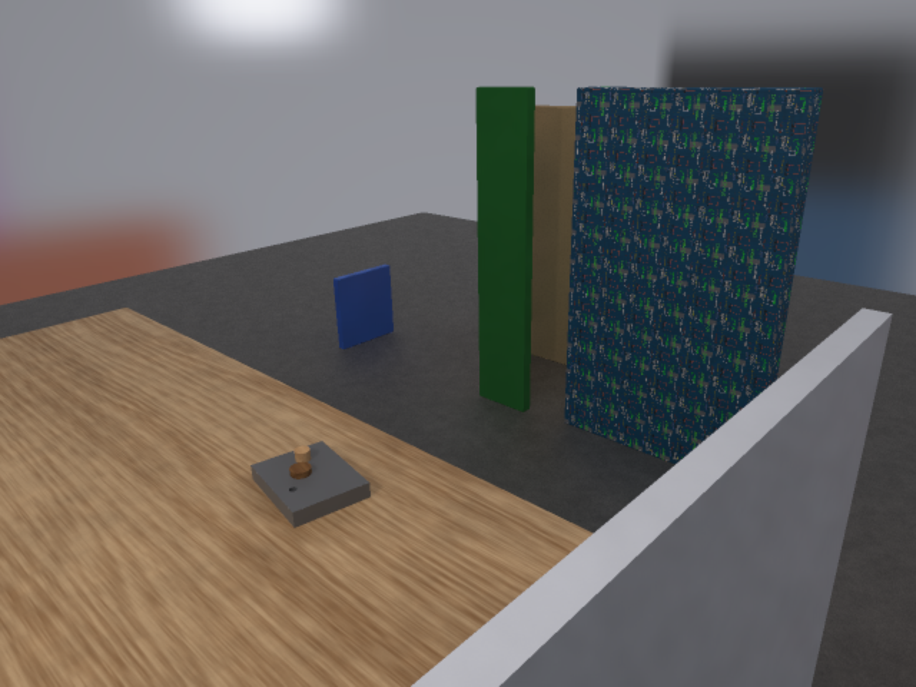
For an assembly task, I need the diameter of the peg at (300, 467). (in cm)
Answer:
2.6 centimeters
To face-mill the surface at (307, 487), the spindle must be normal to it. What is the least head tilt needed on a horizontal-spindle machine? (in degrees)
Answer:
90°
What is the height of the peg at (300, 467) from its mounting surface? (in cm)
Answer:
0.8 centimeters
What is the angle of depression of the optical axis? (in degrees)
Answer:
22°
